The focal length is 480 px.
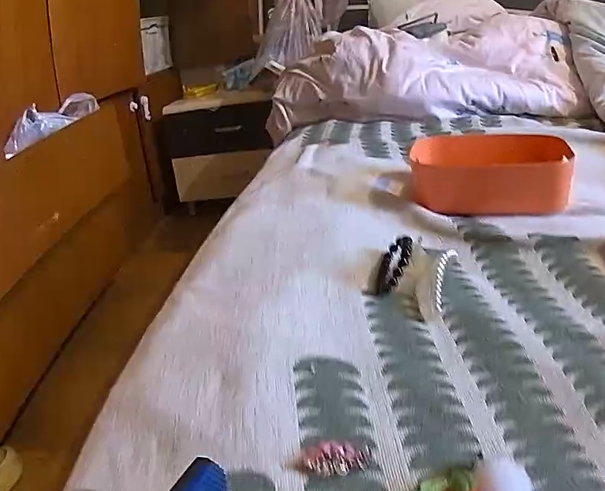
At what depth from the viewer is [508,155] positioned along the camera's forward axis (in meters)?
0.61

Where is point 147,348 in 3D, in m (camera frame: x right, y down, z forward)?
(-0.140, 0.085, 0.402)

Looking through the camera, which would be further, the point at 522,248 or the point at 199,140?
the point at 199,140

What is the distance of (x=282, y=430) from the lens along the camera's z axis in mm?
277

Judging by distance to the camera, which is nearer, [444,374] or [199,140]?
[444,374]

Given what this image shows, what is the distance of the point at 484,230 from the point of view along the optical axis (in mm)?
471

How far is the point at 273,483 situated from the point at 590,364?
0.761 ft

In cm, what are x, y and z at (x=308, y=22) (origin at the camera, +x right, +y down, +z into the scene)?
(-1.2, -68.3, 135.7)

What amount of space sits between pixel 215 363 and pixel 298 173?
0.43 metres

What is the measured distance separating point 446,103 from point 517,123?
0.496ft

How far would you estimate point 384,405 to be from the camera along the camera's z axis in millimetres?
290

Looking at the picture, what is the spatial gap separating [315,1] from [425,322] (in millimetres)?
1331

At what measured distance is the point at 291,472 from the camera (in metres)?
0.25

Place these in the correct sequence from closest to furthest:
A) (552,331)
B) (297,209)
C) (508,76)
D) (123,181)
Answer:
(552,331) < (297,209) < (508,76) < (123,181)

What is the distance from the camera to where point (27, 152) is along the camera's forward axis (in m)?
0.83

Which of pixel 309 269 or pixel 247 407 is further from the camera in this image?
pixel 309 269

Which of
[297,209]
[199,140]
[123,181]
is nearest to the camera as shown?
[297,209]

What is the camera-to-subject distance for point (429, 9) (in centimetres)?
124.4

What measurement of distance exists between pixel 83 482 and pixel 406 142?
725mm

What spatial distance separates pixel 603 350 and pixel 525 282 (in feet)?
0.39

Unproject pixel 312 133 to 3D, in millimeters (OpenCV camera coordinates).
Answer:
(15, -237, 999)

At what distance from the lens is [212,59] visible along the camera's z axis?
1804 millimetres

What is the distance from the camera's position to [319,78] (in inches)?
40.86
